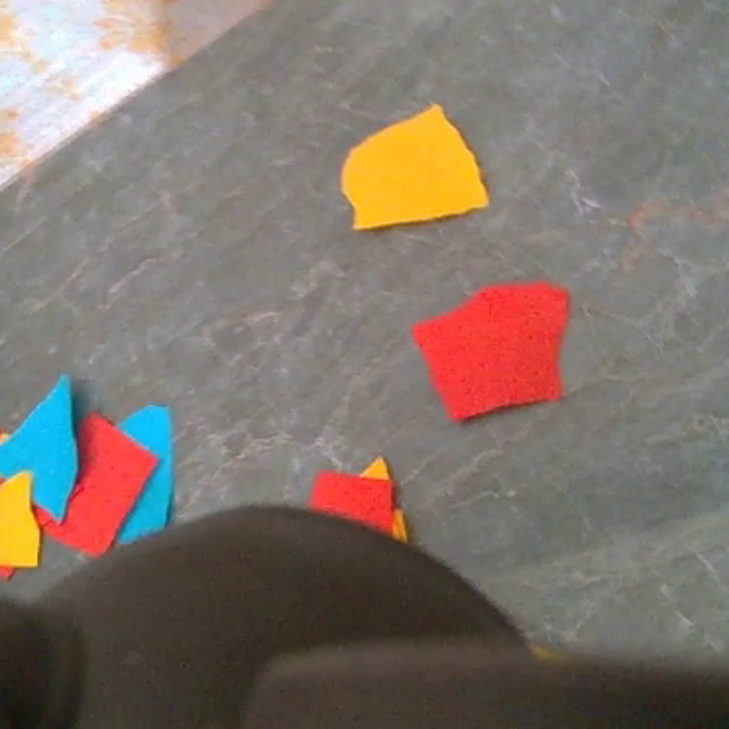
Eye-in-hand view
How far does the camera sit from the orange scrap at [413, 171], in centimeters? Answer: 35.3 cm
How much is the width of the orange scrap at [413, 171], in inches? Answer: 2.4 in
